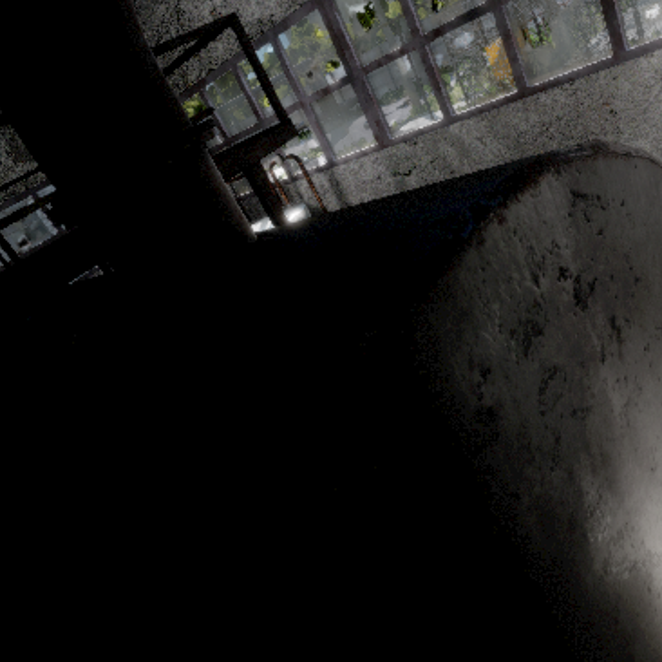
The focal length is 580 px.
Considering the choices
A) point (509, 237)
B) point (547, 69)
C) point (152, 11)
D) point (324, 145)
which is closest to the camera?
point (509, 237)

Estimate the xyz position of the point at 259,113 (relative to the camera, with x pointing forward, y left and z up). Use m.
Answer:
(11.74, 1.37, 4.21)

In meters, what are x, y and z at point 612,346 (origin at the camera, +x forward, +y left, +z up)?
(1.89, -0.93, -0.06)

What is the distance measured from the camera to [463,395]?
1370mm

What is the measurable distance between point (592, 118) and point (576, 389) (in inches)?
284

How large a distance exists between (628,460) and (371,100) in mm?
8951

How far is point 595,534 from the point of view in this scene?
180 centimetres

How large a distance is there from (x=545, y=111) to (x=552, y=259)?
24.2 ft

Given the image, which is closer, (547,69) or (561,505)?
(561,505)

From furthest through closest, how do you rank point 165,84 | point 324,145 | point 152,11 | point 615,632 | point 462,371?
point 152,11 → point 324,145 → point 165,84 → point 615,632 → point 462,371

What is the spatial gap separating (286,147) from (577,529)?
184 ft

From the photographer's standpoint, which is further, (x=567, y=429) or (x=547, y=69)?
(x=547, y=69)

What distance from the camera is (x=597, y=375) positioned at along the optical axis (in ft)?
5.97

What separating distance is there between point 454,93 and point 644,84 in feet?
84.8

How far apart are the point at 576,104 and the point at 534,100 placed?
0.57 metres

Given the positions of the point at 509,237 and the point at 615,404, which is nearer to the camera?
the point at 509,237

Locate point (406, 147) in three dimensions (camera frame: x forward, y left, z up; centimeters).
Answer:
(991, -128, 302)

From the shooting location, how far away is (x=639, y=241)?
203cm

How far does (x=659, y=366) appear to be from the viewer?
214cm

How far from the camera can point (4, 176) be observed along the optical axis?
47.8 ft

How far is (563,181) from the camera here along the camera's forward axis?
169cm

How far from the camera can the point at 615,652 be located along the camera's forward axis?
1.89 metres

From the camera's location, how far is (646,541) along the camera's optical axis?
81.2 inches
